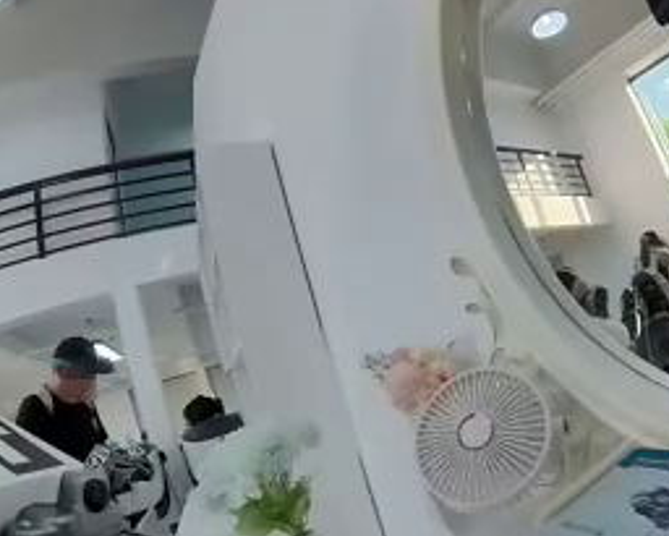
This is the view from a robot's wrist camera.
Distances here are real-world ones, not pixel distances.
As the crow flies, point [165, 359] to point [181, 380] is 0.8 ft.
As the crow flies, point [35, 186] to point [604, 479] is 16.1 ft.
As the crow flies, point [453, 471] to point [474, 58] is 1.6 ft.
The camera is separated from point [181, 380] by 11.3 ft.
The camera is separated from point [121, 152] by 13.3 ft.
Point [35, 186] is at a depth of 12.2 ft.
